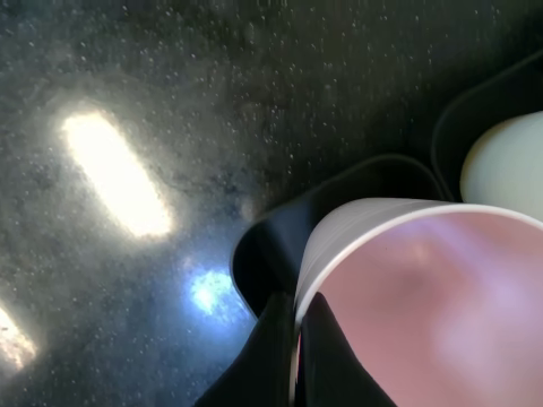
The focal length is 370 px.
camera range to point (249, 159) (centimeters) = 17.8
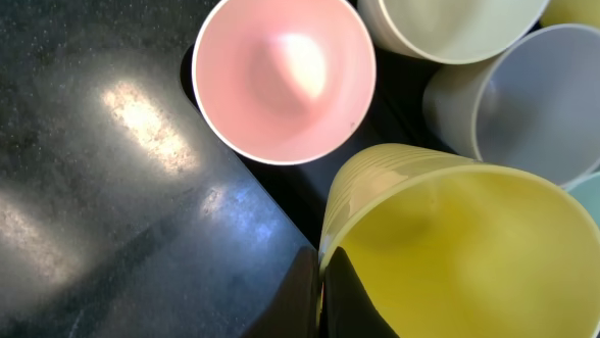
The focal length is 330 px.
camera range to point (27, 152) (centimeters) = 22.1
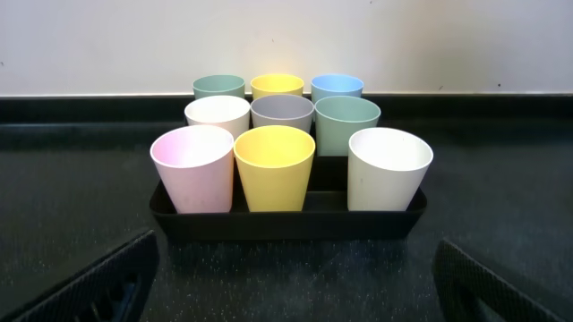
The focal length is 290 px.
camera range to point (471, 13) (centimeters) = 42.7
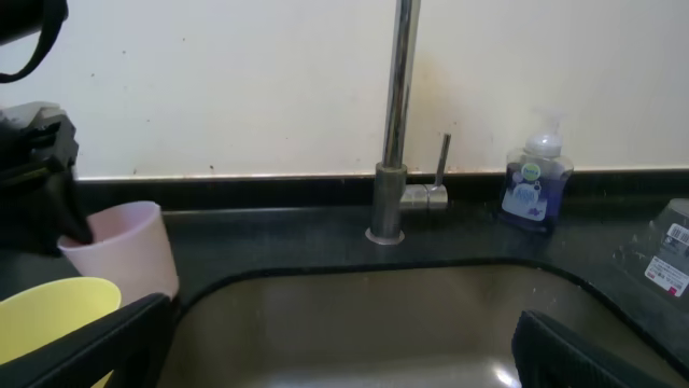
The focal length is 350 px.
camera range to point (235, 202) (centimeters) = 49.3
